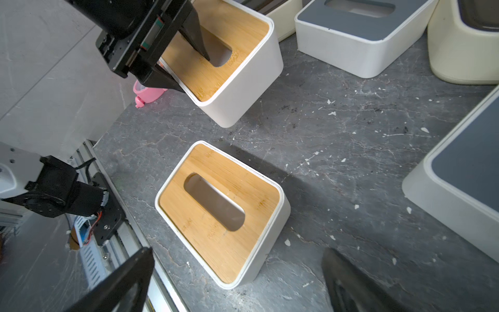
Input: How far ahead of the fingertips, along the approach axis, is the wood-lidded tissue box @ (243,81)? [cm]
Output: 16.0
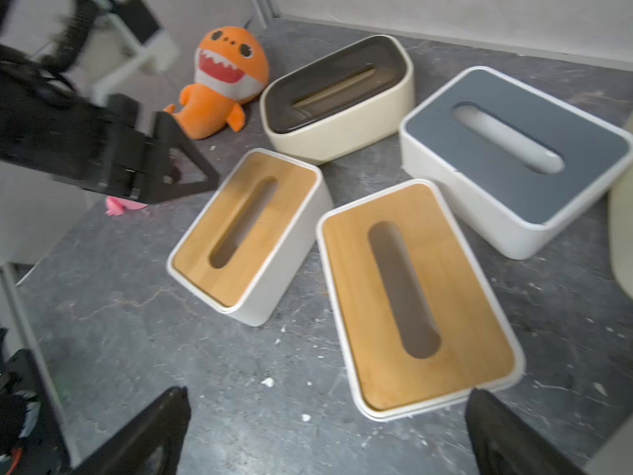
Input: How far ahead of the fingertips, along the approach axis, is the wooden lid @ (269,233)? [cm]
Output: 22.1
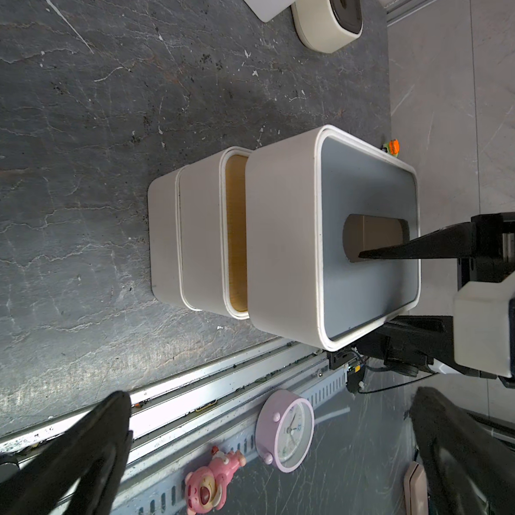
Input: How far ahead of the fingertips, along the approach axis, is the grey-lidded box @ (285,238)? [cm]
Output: 8.8
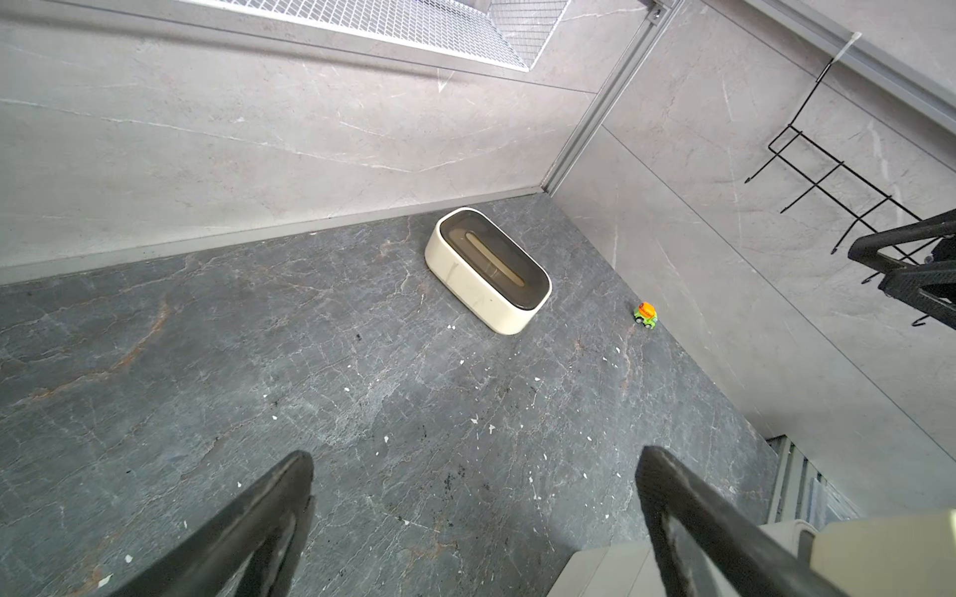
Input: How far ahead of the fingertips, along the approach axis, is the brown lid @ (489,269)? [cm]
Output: 39.4
